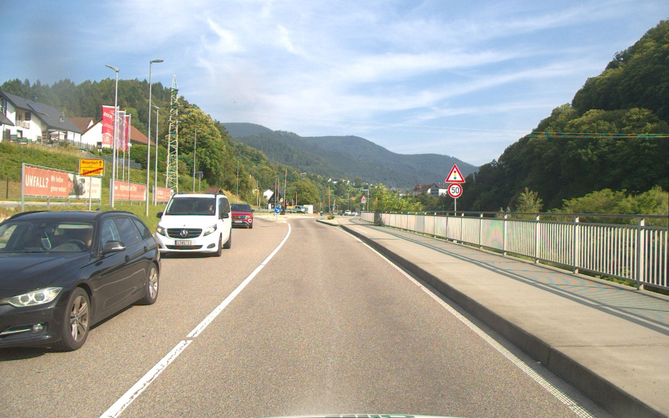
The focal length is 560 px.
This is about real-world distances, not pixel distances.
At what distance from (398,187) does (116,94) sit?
1030 inches

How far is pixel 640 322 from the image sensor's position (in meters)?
6.60

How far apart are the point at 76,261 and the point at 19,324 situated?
0.87 meters

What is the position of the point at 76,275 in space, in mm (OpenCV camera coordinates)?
(-2906, 738, 6200)

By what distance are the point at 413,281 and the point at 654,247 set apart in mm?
4476

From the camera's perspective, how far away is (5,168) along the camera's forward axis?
62834mm

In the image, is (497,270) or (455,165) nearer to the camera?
(497,270)

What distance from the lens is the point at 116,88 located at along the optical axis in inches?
1010

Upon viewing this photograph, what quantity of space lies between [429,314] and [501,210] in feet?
30.0

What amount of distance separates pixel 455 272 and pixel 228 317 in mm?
5575

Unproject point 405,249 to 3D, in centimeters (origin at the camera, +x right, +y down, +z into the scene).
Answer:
(205, 134, 1773)

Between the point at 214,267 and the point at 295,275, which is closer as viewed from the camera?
the point at 295,275

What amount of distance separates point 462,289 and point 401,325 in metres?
2.43

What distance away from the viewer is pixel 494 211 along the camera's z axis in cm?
1734

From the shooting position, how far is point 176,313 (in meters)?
7.96

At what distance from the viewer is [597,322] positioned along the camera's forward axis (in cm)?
665

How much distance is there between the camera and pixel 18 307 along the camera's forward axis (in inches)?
209

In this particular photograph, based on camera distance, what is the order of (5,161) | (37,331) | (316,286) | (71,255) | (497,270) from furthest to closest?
(5,161), (497,270), (316,286), (71,255), (37,331)

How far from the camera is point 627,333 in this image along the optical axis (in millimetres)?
5987

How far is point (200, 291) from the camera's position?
1005 centimetres

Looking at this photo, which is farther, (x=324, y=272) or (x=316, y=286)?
(x=324, y=272)

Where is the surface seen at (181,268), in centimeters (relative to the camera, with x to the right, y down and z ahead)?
(-385, 145, 1366)

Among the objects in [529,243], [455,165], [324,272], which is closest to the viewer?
[324,272]
